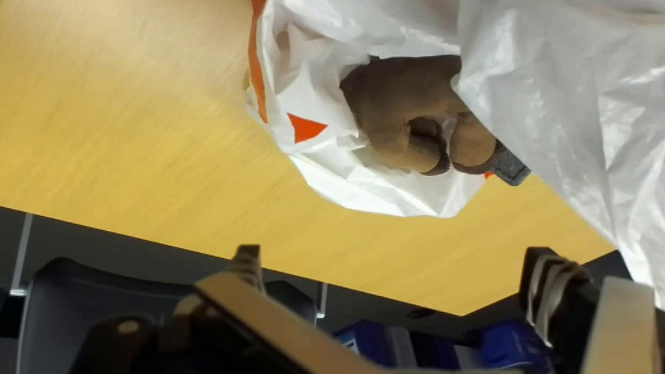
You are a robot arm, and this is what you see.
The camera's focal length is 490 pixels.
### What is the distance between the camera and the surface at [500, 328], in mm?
4369 mm

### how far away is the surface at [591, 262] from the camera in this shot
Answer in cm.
91.3 cm

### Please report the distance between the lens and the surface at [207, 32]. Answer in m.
0.395 m

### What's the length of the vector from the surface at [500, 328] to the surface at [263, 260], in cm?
412.5 cm

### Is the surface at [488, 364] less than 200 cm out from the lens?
no

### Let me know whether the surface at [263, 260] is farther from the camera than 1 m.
no

